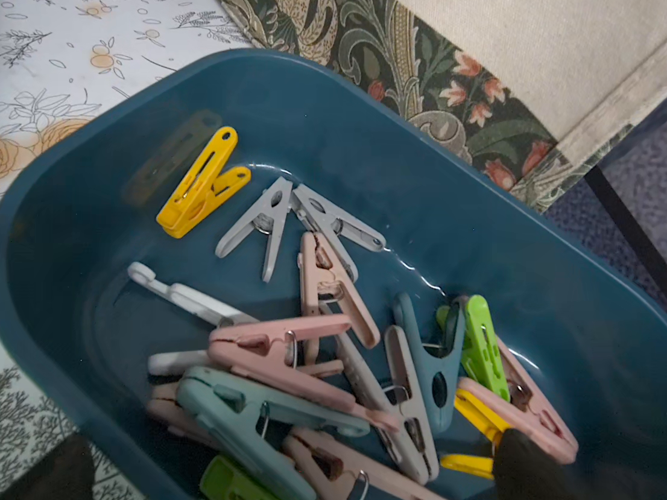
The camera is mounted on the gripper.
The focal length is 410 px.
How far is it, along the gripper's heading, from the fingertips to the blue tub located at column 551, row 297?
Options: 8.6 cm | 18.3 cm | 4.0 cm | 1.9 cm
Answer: 8.6 cm
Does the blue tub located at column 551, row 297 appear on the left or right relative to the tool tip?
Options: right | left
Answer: right
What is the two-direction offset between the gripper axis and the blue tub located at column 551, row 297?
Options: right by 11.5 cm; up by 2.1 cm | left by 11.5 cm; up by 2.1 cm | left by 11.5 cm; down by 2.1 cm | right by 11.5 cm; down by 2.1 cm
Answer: right by 11.5 cm; down by 2.1 cm
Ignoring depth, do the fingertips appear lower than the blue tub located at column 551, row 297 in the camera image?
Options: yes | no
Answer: yes
